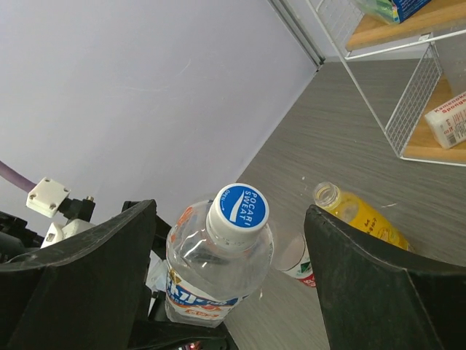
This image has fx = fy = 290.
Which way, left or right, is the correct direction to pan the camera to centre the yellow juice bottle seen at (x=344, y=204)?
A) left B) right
B)
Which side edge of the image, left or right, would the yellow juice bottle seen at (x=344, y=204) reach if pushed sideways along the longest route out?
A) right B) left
B)
